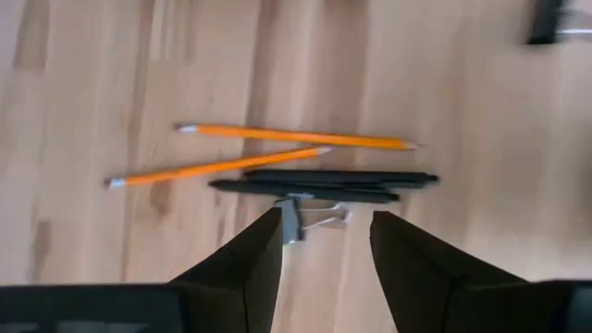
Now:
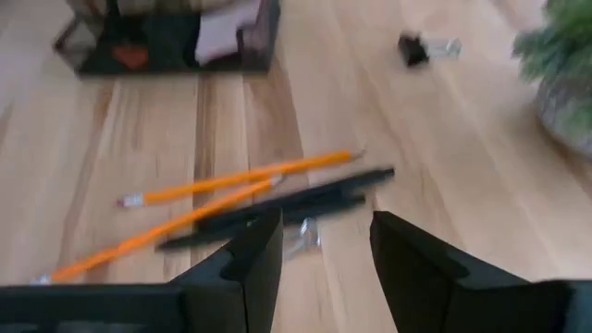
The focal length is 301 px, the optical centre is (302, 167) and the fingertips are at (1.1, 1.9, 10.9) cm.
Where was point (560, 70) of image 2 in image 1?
out of view
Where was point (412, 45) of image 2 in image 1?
[543, 24]
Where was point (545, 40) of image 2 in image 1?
out of view
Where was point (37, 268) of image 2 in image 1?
[111, 167]
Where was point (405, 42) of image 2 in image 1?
[537, 15]
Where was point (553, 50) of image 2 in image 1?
out of view
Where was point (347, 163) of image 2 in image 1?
[398, 151]
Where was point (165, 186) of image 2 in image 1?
[217, 120]
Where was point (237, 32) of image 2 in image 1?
out of view
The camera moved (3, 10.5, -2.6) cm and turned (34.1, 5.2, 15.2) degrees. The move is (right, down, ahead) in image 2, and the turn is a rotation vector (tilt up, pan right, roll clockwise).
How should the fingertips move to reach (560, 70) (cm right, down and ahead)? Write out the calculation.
In image 1: out of view, so can't triangulate
Estimated depth ≈ 16.8 cm
Right of the camera ≈ 14.6 cm
Down from the camera ≈ -5.5 cm
From the fingertips = (right, down, depth) - fingertips = (14.6, -5.5, 16.8) - (1.1, 1.9, 10.9) = (13.5, -7.4, 5.9) cm
Between the fingers? no
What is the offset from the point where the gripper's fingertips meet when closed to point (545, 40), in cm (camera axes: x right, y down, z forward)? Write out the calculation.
In image 1: out of view, so can't triangulate
Estimated depth ≈ 17.4 cm
Right of the camera ≈ 14.2 cm
Down from the camera ≈ -7.5 cm
From the fingertips = (right, down, depth) - fingertips = (14.2, -7.5, 17.4) - (1.1, 1.9, 10.9) = (13.1, -9.4, 6.5) cm
Between the fingers? no
